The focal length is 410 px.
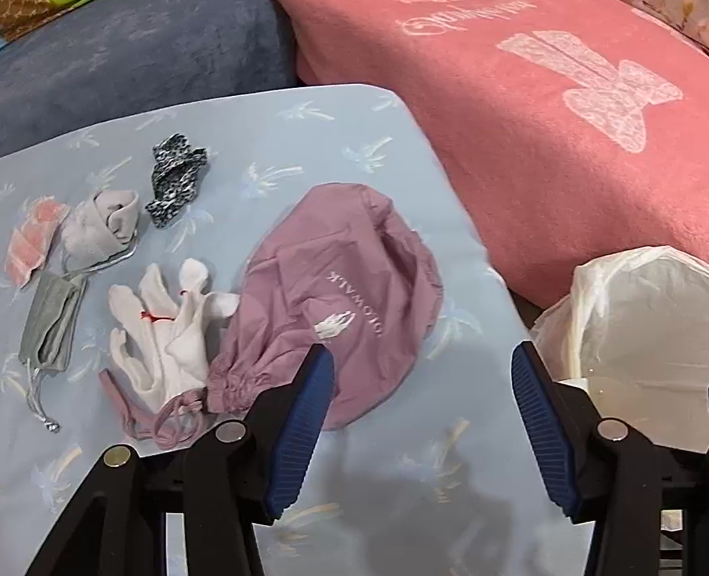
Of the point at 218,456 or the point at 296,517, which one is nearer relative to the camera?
the point at 218,456

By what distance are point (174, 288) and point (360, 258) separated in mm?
142

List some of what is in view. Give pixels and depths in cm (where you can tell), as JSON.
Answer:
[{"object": "pink blanket", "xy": [583, 129], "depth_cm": 34.0}, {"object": "light blue table", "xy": [349, 478], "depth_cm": 22.2}, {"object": "pink wrapper", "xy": [30, 247]}, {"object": "mauve drawstring bag", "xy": [342, 304], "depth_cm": 25.9}, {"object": "blue-grey cushion", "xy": [100, 76], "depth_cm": 47.0}, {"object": "black-and-white scrap", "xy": [178, 180], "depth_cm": 31.7}]

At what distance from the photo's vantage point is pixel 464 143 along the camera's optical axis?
0.440m

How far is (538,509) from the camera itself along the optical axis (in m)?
0.209

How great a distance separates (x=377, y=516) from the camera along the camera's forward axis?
21.1cm

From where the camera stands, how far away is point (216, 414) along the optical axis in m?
0.216

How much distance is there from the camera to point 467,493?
217 millimetres

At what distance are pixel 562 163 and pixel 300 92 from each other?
0.287 metres

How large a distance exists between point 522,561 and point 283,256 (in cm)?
23.6

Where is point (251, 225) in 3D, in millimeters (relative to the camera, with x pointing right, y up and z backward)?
(-81, 47, -313)

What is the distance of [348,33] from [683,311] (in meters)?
0.540

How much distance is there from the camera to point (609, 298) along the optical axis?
33.4cm

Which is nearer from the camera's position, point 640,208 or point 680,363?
point 640,208

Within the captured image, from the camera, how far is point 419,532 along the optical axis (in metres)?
0.206

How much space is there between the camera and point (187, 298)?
0.827 feet

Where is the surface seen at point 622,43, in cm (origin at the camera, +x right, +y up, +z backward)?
(42.3, 39.4, -47.8)

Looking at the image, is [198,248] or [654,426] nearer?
[198,248]
